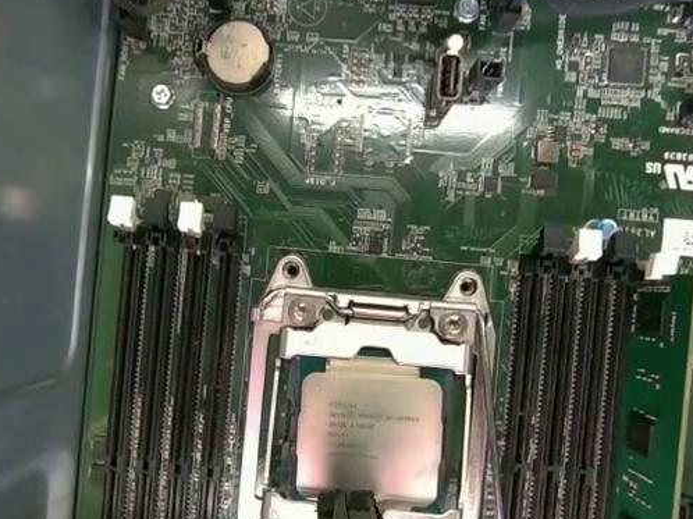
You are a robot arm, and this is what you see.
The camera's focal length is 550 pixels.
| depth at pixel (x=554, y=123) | 0.181 meters. |
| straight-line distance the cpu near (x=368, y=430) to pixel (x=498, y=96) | 0.112 meters. |
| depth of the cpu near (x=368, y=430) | 0.164 meters. |
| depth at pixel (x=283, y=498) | 0.166 meters. |
